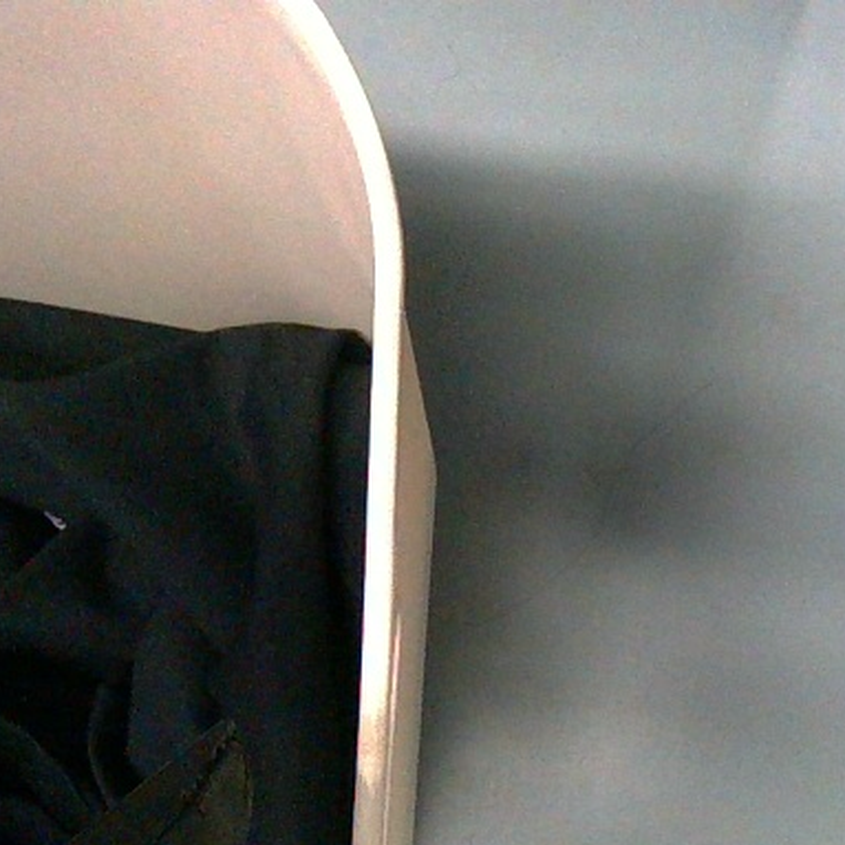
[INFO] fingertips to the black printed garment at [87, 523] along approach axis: 15.2 cm
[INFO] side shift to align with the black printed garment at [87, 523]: left by 13.5 cm
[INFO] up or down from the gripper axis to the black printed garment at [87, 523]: down
